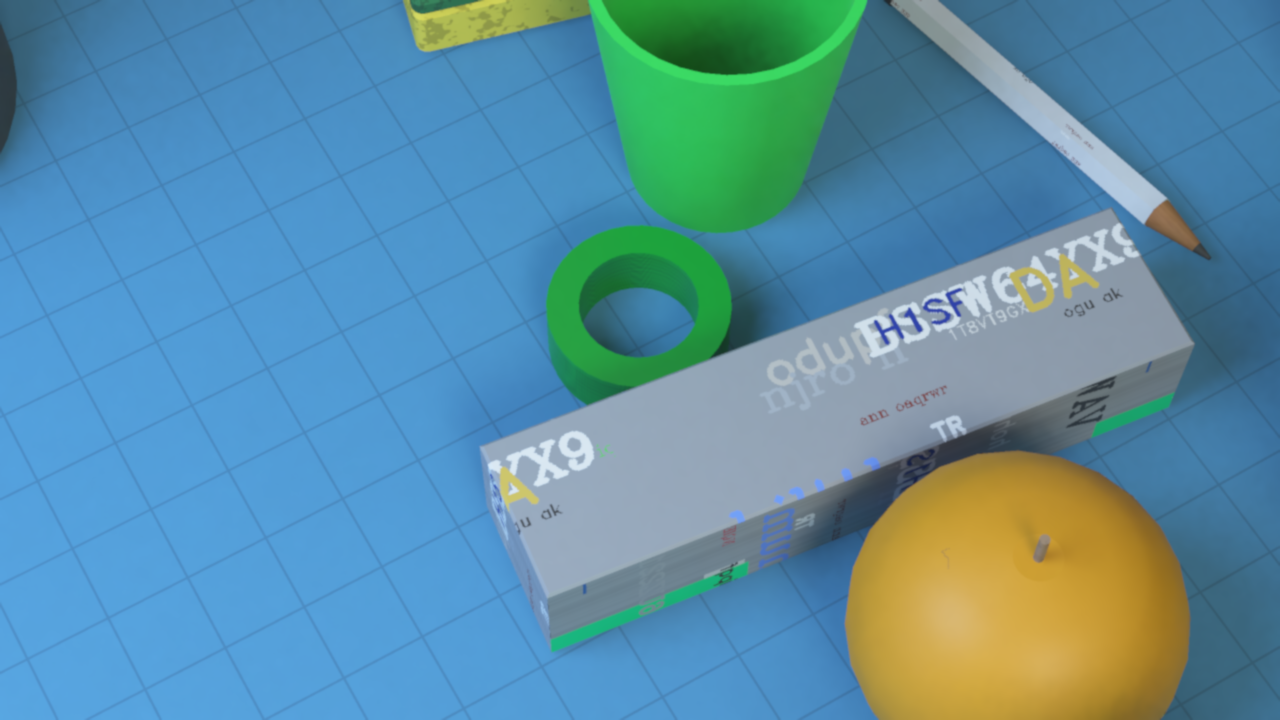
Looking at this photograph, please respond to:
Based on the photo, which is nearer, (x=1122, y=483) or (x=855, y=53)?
(x=1122, y=483)

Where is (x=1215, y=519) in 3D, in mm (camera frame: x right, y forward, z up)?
(151, 657, -42)

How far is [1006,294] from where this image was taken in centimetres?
64.6

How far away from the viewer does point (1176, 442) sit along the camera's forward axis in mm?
667

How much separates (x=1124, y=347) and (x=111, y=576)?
10.53 inches

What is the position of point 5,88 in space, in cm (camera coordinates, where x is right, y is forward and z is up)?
(-17.8, 70.1, 7.6)

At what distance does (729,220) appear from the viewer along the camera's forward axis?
690 mm

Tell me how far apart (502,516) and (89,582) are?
11.0cm

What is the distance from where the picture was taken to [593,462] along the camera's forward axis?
0.623 m

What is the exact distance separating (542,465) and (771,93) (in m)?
0.109

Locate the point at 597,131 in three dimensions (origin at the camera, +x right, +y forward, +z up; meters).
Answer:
(-0.012, 0.714, 0.065)

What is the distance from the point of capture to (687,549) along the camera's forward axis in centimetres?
61.7

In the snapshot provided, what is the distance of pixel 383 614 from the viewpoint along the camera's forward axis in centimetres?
64.3

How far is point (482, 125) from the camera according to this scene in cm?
71.4

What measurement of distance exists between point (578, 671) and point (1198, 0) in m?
0.277

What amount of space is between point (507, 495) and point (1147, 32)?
249 millimetres

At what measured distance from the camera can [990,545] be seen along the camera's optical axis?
57.2 cm

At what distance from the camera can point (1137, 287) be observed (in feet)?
2.122

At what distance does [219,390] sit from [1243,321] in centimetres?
27.9

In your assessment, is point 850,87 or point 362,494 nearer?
point 362,494
